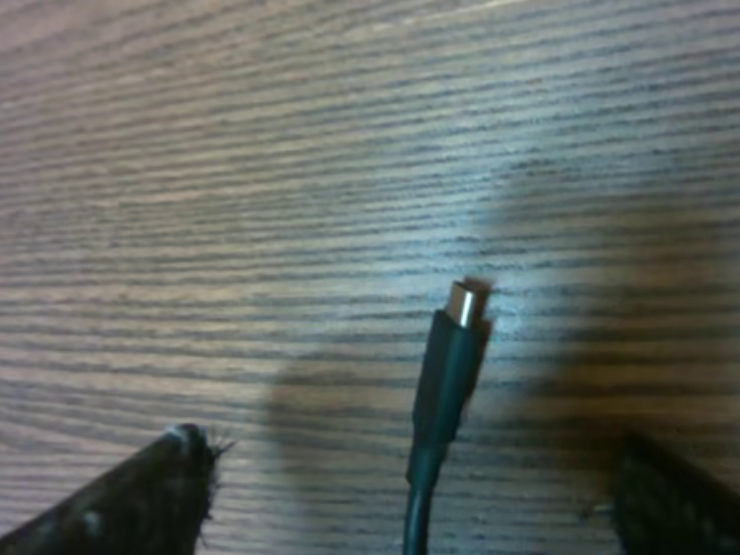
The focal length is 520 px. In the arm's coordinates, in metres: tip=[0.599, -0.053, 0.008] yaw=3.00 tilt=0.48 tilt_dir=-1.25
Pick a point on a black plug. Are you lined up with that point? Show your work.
Black plug: at (452, 360)
Where the gripper would land: (431, 437)
Error right in the picture ~ 0.004 m
Error up in the picture ~ 0.017 m
Picture right, in the arm's axes = (cos(yaw), sin(yaw)) = (cos(3.00), sin(3.00)) = (-0.990, 0.141)
Picture up, in the arm's axes = (-sin(yaw), cos(yaw)) = (-0.141, -0.990)
Move = error right * picture right + error up * picture up = 0.004 * (-0.990, 0.141) + 0.017 * (-0.141, -0.990) = (-0.006, -0.016) m
Target = tip + move = (0.599, -0.053) + (-0.006, -0.016) = (0.593, -0.069) m
Length of the move = sqrt((-0.006)**2 + (-0.016)**2) = 0.017 m
Lined up (within 0.02 m)? 0.017 < 0.02, so yes
